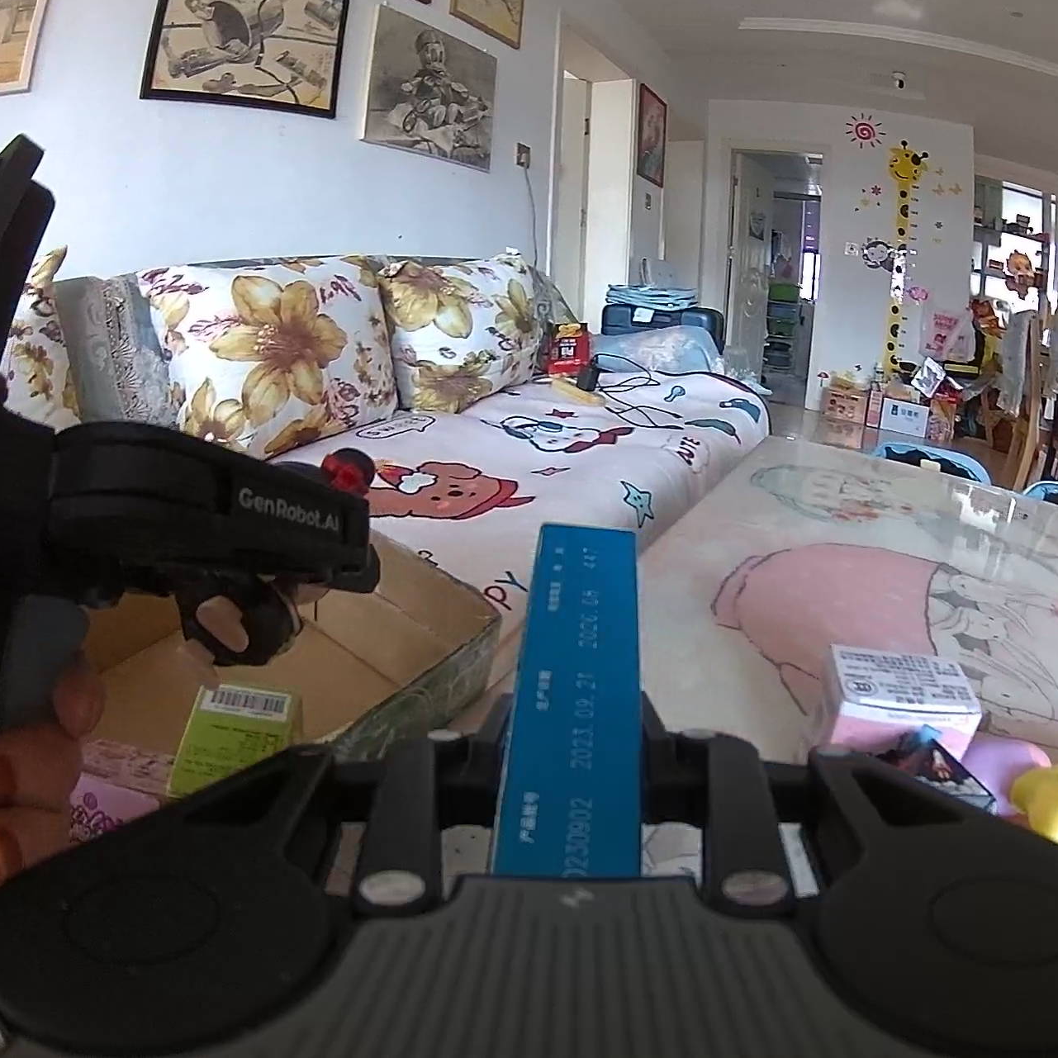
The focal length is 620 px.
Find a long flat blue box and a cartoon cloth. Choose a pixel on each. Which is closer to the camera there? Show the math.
Long flat blue box: at (584, 687), depth ≈ 10.8 cm
Cartoon cloth: at (910, 522), depth ≈ 59.4 cm
Comparison: 10.8 < 59.4
Closer to the camera: long flat blue box
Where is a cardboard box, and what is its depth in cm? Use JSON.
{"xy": [448, 675], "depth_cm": 26.8}
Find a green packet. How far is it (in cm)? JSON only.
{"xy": [237, 741], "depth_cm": 20.8}
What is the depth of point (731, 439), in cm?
129.1
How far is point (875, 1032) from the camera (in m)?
0.034
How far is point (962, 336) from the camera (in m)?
3.018
